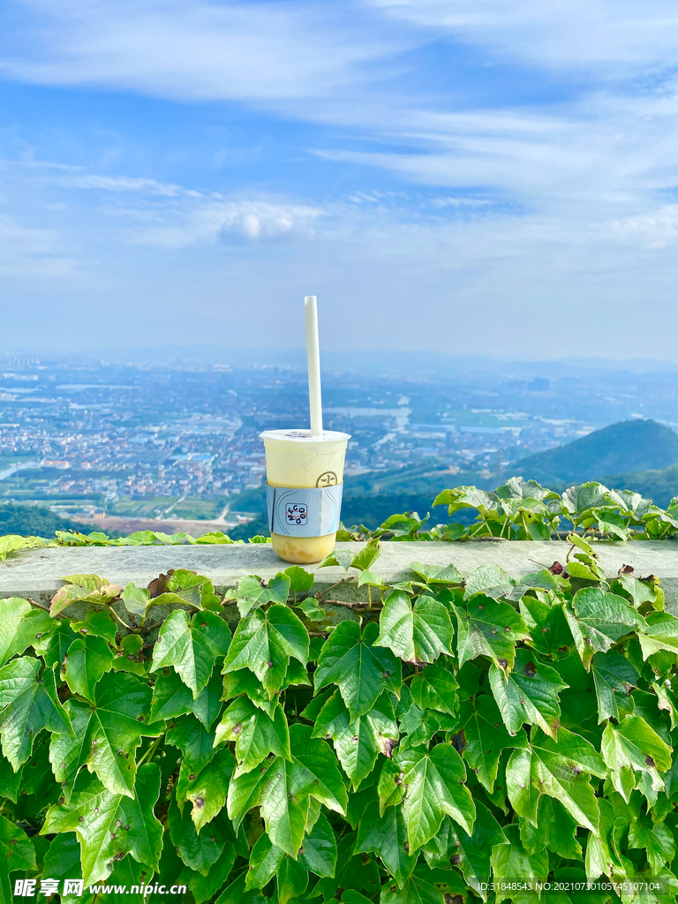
Input: I'd like the distance from the camera to the plastic cup. (Unit: mm)
Output: 732 mm
Input: Find the depth of the cup lid rim. (Unit: mm)
Output: 753 mm
Input: How far from the camera would you say the white straw is? (Unit: mm)
Output: 754 mm
Input: What's the distance to the green ivy leaf seen at (290, 789) from the camera position? (Unit: mm)
Output: 670 mm
Input: What's the camera's distance to point (585, 616)? (Unit: mm)
Output: 715 mm
Input: How far is point (386, 696) from where the picture was taken? (Unit: mm)
Output: 681 mm
Input: From the camera, how far is point (342, 702)? (Unit: mm)
Output: 675 mm
Input: Find the distance between point (647, 703) and the camera. (Unit: mm)
Output: 747 mm
